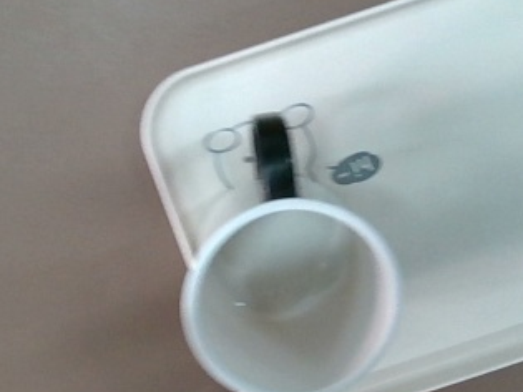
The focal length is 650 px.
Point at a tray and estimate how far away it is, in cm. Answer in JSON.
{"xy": [520, 117], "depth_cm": 35.2}
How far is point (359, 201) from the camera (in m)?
0.359
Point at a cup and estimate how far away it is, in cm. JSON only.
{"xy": [291, 289], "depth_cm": 36.9}
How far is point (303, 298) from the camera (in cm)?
37.1
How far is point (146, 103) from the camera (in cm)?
33.9
